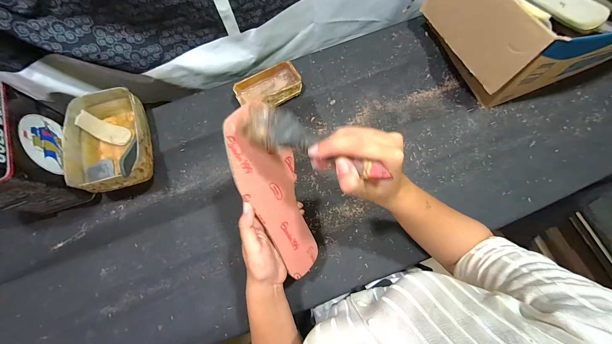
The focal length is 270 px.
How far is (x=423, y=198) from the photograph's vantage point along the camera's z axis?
31.5cm

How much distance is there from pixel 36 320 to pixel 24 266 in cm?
10.1

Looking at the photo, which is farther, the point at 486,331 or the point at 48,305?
the point at 48,305

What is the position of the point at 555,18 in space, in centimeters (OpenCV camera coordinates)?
(35.7, -22.0, 38.3)

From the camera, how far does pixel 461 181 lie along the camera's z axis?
18.95 inches

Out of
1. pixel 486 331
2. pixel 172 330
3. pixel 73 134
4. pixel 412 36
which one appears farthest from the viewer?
pixel 412 36

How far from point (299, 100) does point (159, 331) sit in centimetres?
48.0

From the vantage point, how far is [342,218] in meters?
0.47

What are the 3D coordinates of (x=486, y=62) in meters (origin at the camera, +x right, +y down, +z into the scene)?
(0.304, -0.184, 0.448)

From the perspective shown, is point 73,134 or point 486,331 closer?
point 486,331

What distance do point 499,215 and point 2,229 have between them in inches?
34.81

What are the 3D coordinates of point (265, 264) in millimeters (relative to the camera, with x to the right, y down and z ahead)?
(-48, 109, 316)

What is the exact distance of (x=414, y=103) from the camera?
568mm

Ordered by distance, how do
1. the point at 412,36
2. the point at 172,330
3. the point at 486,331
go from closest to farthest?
the point at 486,331 → the point at 172,330 → the point at 412,36

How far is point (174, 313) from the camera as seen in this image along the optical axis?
0.44m

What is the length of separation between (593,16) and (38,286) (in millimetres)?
944

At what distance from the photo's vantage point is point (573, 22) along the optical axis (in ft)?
1.20

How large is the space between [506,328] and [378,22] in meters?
0.84

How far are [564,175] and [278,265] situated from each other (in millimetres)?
511

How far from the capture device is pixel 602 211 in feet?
2.16

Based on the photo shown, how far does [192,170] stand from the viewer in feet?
1.77

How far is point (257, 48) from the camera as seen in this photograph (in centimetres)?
72.1

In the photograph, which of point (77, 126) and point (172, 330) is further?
point (77, 126)
